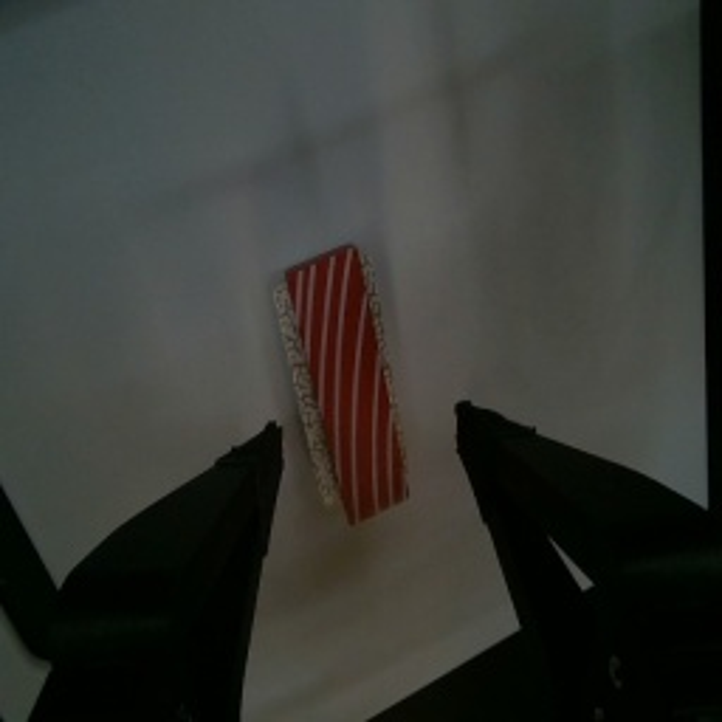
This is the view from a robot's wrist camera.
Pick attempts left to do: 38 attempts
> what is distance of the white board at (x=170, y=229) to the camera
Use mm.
Approx. 160 mm.
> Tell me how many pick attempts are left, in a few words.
38 attempts left
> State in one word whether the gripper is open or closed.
Open
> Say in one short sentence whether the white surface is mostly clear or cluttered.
The white surface is mostly clear.
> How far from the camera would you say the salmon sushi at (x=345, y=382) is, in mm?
Approx. 156 mm.
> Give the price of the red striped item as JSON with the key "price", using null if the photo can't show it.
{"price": null}
